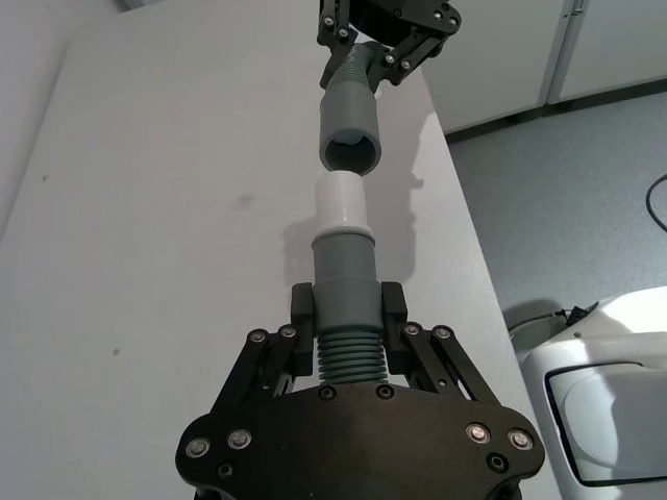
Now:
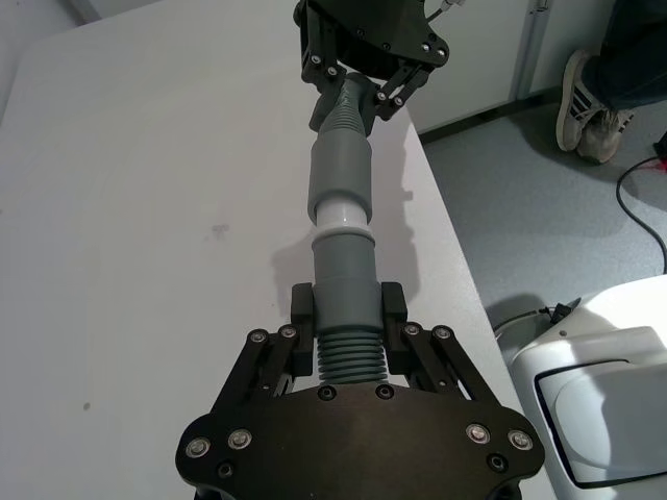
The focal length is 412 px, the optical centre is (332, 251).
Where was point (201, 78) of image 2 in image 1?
[237, 65]
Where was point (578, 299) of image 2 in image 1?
[596, 303]
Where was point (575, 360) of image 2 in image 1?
[588, 360]
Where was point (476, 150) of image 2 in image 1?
[502, 153]
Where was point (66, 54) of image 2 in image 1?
[113, 40]
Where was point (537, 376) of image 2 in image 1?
[547, 374]
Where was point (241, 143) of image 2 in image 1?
[270, 125]
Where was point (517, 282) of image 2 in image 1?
[535, 285]
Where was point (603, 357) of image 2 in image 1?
[617, 358]
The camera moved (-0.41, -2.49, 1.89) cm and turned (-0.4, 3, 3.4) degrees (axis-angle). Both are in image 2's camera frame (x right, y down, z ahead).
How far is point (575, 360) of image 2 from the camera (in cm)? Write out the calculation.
Same point in image 1: (588, 360)
Lens distortion: small
Corrected for the turn = (588, 360) rotated by (0.4, -3, -3.4) degrees = (564, 339)
Parallax in y = 339 - 360 = -21 px
Pixels from centre = 339 - 251 = 88 px
Depth = (focal length * move down - pixels from centre * move ahead) / parallax = (412 * (-2.49) - 88 * 1.89) / (-21) = (-1025.88 - 166.32) / (-21) = -1192.2 / (-21) = 56.8 cm
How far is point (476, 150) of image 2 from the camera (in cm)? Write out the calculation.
Same point in image 1: (502, 153)
Lens distortion: small
Corrected for the turn = (502, 153) rotated by (0.4, -3, -3.4) degrees = (472, 143)
Parallax in y = 143 - 150 = -7 px, too small to triangulate
Depth ~ 105.2 cm
